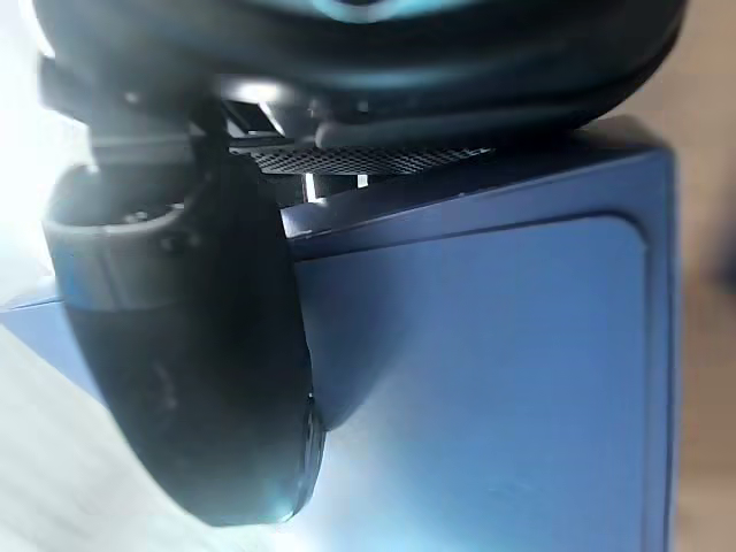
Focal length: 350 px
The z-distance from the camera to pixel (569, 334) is 6.5 centimetres.
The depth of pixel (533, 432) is 7.9 centimetres.
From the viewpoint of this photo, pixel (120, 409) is 6.4 centimetres away.
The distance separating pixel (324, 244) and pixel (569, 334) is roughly 5.0 centimetres.
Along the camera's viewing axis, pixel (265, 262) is 6.4 centimetres out.
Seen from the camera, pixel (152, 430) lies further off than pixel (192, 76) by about 2.2 centimetres.
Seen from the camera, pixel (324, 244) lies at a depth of 7.0 centimetres.
